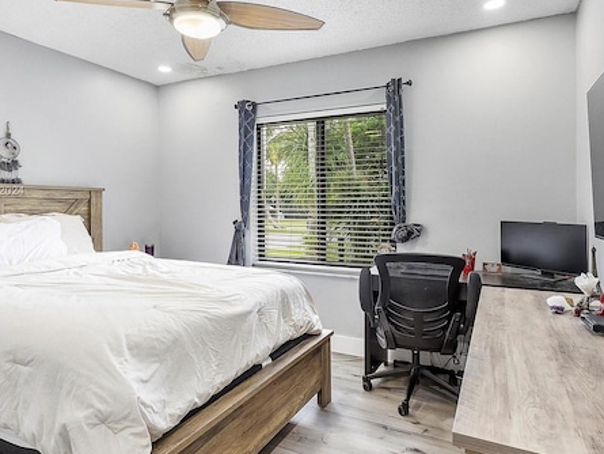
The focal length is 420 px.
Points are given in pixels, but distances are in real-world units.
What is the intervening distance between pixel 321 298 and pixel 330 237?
0.57m

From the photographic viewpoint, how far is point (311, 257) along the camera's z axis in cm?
411

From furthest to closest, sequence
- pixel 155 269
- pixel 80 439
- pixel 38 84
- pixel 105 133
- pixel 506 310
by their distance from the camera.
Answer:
pixel 105 133
pixel 38 84
pixel 155 269
pixel 506 310
pixel 80 439

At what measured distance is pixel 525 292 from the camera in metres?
2.36

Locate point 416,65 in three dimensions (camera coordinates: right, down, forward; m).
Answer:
(0.96, -1.36, 3.49)

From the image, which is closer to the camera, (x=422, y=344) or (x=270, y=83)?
(x=422, y=344)

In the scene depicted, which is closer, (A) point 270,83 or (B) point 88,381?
(B) point 88,381

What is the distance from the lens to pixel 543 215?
3.17 meters

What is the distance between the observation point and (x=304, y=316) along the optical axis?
8.59ft

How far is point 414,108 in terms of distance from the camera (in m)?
3.50

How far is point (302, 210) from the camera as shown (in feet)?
13.5

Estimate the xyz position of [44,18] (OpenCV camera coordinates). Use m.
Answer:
(-1.90, -1.53, 2.90)

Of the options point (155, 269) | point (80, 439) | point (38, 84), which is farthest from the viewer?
point (38, 84)

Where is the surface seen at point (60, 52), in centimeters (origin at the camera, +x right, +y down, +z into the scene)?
(-217, -157, 358)

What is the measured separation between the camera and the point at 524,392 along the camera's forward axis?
44.7 inches

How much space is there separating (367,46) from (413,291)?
2.17m

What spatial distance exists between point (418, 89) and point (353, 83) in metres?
0.58

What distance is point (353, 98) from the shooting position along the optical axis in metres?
3.75

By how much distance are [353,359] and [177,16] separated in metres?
2.98

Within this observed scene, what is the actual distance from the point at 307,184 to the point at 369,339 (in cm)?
155

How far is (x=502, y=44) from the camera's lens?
3.20m

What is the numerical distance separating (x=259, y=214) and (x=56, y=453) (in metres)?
3.11

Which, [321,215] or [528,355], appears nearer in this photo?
[528,355]
